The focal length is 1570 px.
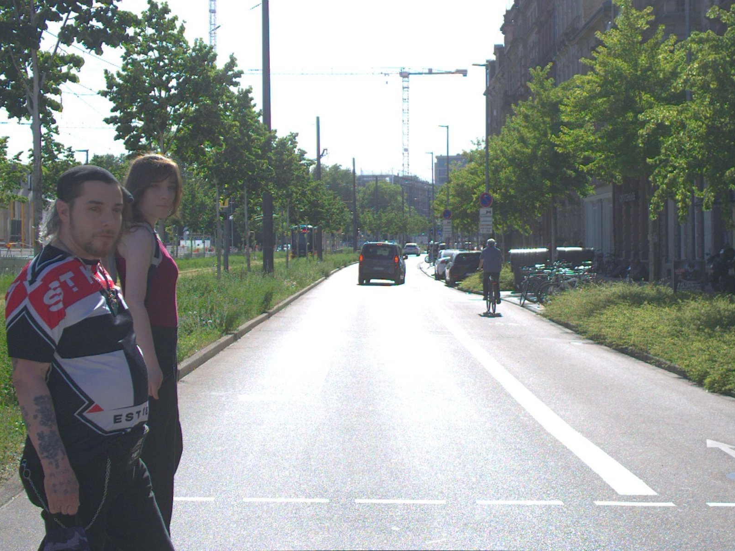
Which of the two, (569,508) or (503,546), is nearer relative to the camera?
(503,546)

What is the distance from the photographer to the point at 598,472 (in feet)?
36.8

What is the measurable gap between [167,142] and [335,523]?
61.8 feet

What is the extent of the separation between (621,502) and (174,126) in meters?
17.6

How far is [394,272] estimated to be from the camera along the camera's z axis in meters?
66.9

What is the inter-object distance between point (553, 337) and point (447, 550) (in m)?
20.7

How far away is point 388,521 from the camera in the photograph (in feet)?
29.1

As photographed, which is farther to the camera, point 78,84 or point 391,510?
point 78,84

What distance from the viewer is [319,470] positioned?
1095 centimetres

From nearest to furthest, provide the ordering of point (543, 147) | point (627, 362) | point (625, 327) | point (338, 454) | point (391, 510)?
point (391, 510)
point (338, 454)
point (627, 362)
point (625, 327)
point (543, 147)

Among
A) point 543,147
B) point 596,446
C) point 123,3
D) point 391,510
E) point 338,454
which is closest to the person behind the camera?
point 391,510

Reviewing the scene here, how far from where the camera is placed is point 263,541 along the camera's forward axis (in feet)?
27.6

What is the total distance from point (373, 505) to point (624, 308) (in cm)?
1984

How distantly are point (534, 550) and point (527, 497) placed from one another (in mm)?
1758

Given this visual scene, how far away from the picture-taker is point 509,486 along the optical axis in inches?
408

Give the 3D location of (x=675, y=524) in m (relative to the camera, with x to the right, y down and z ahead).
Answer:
(1.77, 1.42, 9.03)

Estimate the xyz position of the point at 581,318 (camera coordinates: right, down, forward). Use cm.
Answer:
(441, 88, 3241)

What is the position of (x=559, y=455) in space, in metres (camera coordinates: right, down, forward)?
(1.46, 1.36, 11.95)

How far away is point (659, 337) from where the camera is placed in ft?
78.1

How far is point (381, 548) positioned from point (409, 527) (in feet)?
1.99

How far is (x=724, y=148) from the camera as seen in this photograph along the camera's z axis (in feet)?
84.9

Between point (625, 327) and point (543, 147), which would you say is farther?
point (543, 147)

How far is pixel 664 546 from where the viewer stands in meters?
8.29
